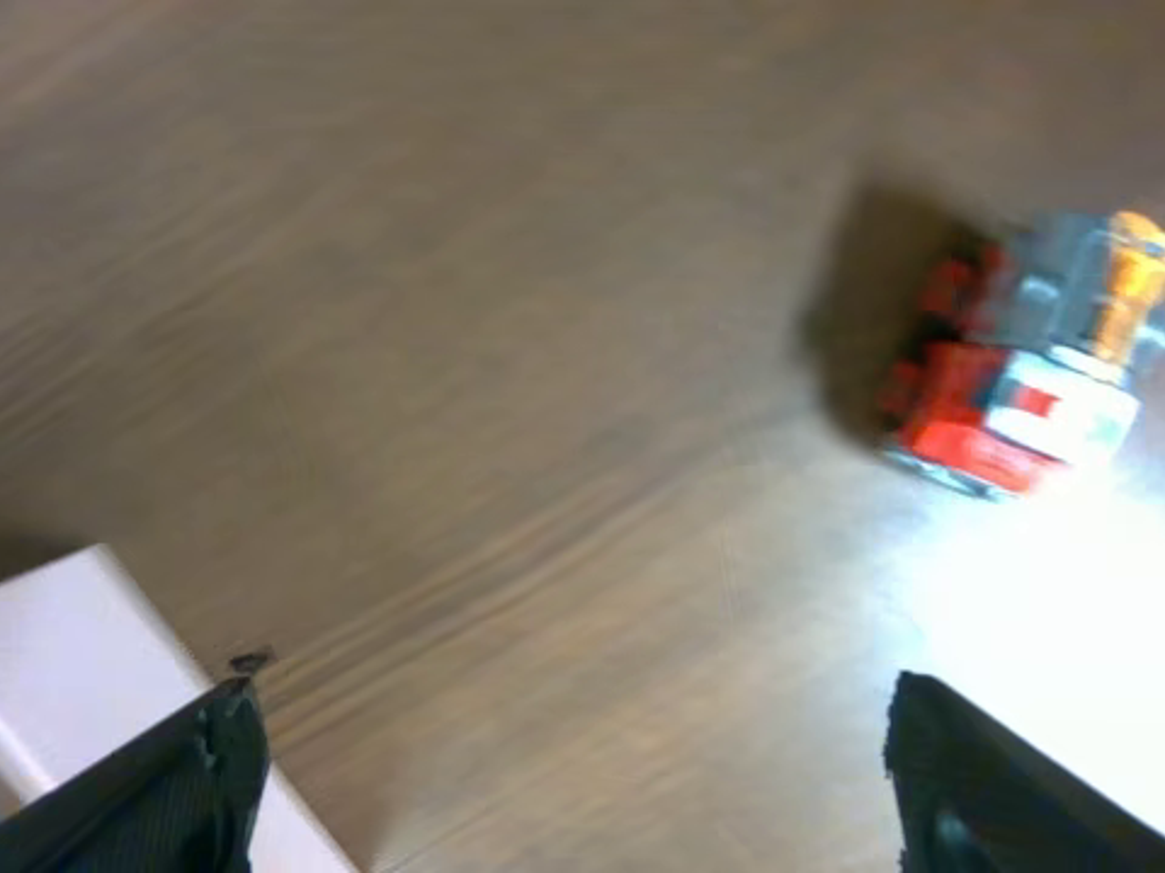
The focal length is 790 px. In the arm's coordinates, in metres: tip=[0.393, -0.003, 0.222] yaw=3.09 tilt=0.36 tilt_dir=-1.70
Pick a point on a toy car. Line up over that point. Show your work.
Toy car: at (1044, 311)
Going straight down, the gripper lands at: (541, 479)
Offset right in the image ≈ 0.167 m
Offset up in the image ≈ 0.066 m
Image right, in the arm's axes = (cos(yaw), sin(yaw)) = (cos(3.09), sin(3.09)) = (-0.999, 0.052)
Image up, in the arm's axes = (-sin(yaw), cos(yaw)) = (-0.052, -0.999)
Move = offset right × image right + offset up × image up = 0.167 × (-0.999, 0.052) + 0.066 × (-0.052, -0.999) = (-0.170, -0.057) m
Target = tip + move = (0.393, -0.003) + (-0.170, -0.057) = (0.223, -0.060) m
Distance to move = √((-0.170)² + (-0.057)²) = 0.179 m
Lined up to begin with (within 0.02 m)? 0.179 ≥ 0.02, so no
